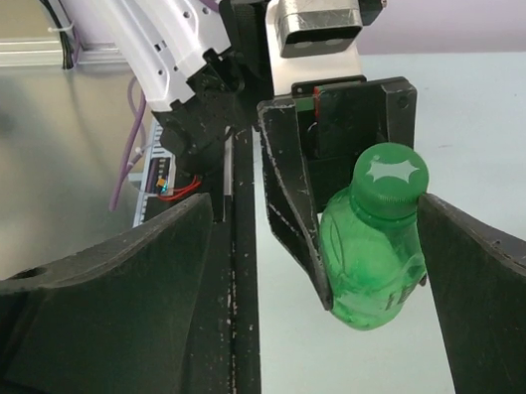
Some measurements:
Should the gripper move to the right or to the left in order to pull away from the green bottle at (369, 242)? Left
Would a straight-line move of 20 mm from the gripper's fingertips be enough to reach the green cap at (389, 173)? No
